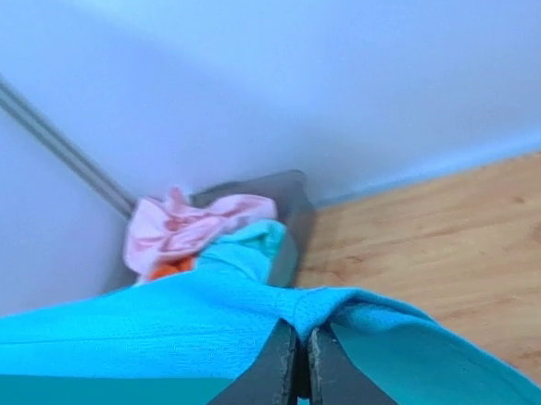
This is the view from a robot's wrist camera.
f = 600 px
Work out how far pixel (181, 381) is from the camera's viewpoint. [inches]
6.2 inches
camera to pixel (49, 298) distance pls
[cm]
105.9 centimeters
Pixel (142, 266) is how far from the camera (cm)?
109.4 centimeters
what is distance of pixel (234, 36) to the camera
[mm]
867 millimeters
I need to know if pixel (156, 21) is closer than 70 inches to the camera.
yes
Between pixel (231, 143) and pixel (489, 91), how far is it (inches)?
16.7 inches
